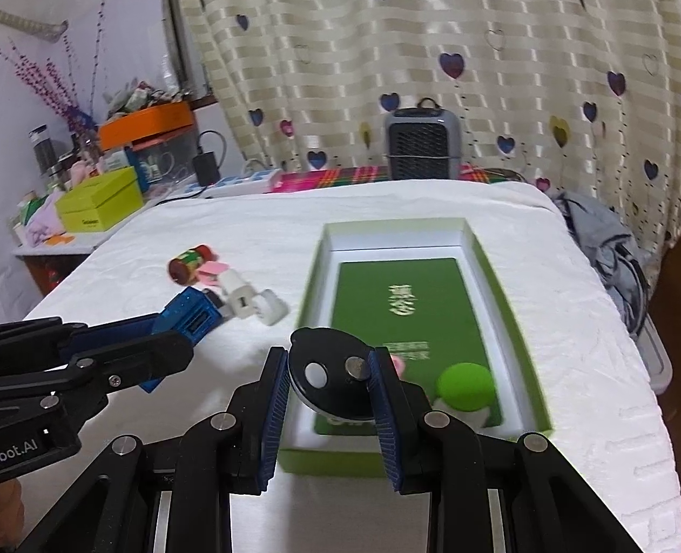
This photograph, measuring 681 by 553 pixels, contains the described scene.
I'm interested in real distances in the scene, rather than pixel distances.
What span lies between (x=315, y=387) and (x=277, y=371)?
1.4cm

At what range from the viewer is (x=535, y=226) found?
348 millimetres

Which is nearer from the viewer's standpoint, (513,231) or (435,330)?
(435,330)

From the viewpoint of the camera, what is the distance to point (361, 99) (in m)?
0.685

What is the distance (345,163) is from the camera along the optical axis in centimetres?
77.5

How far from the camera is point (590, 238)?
0.449 m

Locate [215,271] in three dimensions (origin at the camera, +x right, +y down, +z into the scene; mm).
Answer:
(-129, -5, 327)

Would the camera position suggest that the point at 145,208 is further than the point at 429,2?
Yes

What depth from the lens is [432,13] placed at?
53.7cm

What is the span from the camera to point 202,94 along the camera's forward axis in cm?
86.1

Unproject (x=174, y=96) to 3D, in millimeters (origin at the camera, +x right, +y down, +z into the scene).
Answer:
(-461, -505, 746)

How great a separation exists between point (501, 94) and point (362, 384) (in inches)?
30.43

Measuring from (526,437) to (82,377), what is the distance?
5.18 inches

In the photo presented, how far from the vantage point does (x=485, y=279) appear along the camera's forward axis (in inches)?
10.16

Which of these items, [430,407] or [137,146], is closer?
[430,407]

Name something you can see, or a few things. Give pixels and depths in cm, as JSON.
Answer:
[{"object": "box", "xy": [322, 463], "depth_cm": 15.0}, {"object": "black round disc", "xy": [328, 387], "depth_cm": 10.5}]

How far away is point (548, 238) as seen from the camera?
0.329 meters

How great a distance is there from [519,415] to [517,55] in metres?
0.737
